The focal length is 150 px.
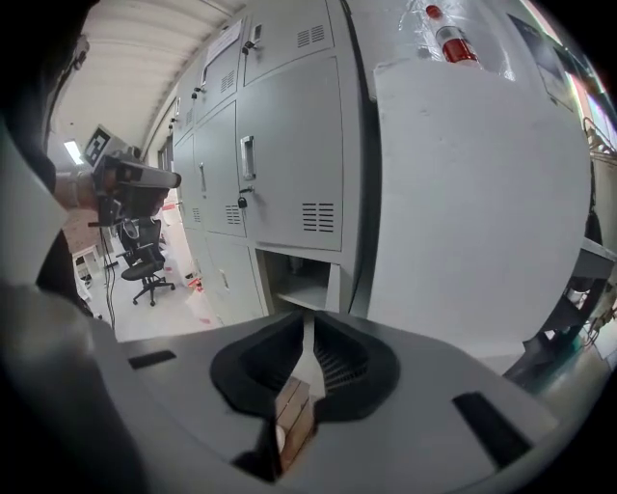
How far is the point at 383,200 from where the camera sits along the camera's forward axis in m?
0.188

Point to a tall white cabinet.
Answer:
[471, 212]

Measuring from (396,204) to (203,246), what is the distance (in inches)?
30.01

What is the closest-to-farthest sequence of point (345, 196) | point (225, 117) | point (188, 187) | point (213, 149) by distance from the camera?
point (345, 196) → point (225, 117) → point (213, 149) → point (188, 187)

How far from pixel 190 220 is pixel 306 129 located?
2.302 ft

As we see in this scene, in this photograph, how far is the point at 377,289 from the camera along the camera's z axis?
9.33 inches

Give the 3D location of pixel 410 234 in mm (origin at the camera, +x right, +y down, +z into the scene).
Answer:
(146, -11, 184)

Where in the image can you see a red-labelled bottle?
[451, 40]

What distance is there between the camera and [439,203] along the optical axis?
15.2 cm

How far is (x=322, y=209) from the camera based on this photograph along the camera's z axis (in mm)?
294

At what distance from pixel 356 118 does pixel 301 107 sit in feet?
0.380

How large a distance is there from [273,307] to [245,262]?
21.7cm

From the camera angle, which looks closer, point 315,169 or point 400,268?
point 400,268

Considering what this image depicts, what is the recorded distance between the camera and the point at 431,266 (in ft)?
0.596

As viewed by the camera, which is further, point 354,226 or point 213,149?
point 213,149

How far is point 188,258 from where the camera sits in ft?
5.256

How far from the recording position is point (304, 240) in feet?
1.098

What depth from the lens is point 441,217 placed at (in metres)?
0.156

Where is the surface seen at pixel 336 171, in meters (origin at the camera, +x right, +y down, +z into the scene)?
(0.053, -0.134, 0.254)
